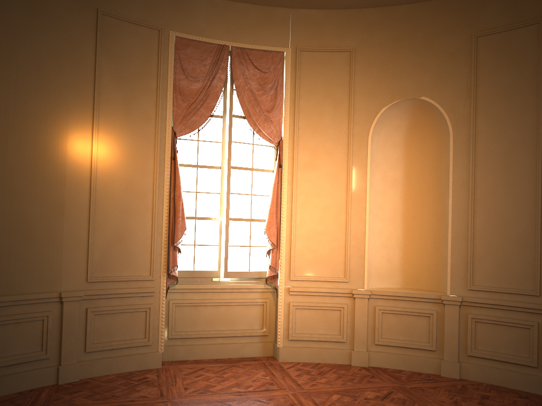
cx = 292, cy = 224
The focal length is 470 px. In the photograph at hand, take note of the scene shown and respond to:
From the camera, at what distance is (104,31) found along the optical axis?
4873mm

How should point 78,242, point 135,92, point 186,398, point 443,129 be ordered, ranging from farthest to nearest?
point 443,129, point 135,92, point 78,242, point 186,398

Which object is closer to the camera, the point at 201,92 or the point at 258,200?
the point at 201,92

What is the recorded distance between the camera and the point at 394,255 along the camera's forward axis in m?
5.87

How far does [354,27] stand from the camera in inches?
223

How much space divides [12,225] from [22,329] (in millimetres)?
961

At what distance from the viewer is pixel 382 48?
220 inches

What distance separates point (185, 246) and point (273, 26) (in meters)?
2.86

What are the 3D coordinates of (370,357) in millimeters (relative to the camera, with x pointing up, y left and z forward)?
(-1546, -910, 5471)

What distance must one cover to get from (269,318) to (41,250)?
2676 mm

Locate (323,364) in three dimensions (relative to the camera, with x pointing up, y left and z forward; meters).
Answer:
(-1.64, -0.36, 5.50)

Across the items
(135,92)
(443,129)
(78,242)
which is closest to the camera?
(78,242)

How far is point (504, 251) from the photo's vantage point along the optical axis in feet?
16.1

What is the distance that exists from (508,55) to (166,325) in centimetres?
482

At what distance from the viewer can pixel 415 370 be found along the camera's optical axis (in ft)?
17.4

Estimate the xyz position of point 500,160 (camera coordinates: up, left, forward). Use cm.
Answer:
(68, -220, 498)

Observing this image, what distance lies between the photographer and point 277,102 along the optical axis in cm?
562

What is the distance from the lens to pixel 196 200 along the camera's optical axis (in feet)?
18.4

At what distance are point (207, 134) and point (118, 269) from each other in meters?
1.90

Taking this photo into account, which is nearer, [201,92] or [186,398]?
[186,398]

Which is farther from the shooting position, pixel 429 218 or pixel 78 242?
pixel 429 218

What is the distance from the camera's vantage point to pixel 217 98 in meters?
5.50

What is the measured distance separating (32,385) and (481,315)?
14.8ft
